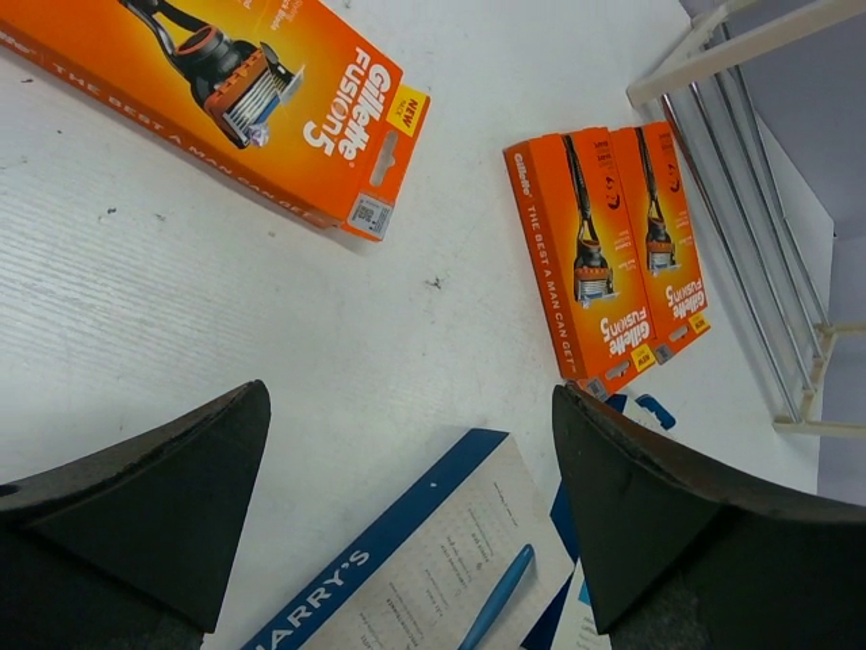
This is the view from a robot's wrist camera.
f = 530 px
To shove the single orange box near (230,81) toward the middle of the image, which side of it do you press on, left or right?
a: left b: right
=> a
Bucketing x into two bins where bin 0 is the right half, which does the part of the single orange box near (230,81) fall in, column 1 or column 0?
a: column 0 b: column 1
=> b
